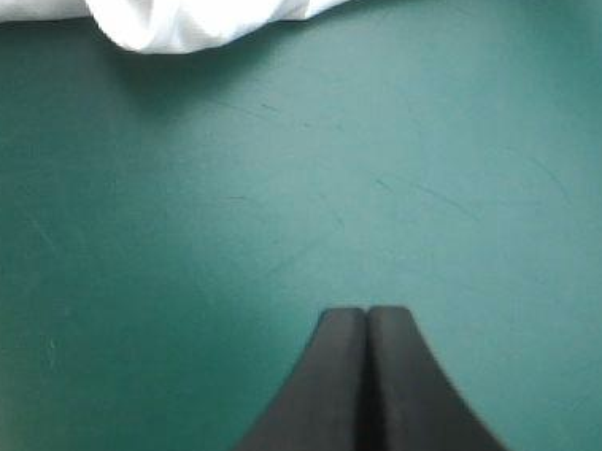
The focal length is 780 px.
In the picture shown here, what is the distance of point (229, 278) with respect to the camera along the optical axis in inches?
13.36

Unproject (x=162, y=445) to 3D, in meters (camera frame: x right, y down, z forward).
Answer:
(-0.055, 0.088, 0.333)

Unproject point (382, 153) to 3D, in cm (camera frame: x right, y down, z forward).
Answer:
(3.6, -3.2, 34.6)

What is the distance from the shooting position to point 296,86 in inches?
13.59

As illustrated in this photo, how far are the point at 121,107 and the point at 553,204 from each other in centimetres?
19.6

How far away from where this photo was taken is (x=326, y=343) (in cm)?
10.3

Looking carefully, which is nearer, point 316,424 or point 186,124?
point 316,424

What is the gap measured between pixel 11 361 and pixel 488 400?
197 mm

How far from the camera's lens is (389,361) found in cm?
9.8

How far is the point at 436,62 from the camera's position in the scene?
0.350m

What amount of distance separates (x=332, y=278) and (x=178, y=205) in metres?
0.073

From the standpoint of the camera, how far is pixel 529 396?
343 mm

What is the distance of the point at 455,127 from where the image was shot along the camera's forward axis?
1.145 ft

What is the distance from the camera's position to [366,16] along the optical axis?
350mm

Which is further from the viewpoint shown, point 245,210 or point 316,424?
point 245,210

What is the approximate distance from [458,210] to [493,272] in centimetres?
3.1

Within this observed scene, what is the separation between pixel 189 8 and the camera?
315 mm

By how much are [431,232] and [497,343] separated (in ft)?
0.185

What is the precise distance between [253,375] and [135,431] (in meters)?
0.051

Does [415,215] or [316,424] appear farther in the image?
[415,215]

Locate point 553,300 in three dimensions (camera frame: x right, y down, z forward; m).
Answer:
(0.112, 0.034, 0.347)
